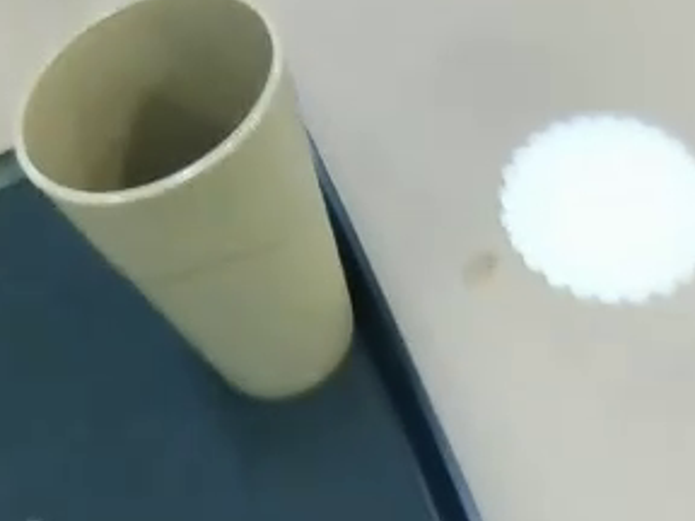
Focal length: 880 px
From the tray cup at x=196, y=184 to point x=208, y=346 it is 106 mm.
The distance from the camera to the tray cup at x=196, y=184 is 229 mm.
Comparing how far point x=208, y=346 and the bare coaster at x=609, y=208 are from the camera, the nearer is point x=208, y=346.
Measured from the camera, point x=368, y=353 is 363 mm away.
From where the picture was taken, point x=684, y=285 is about 356 mm away.
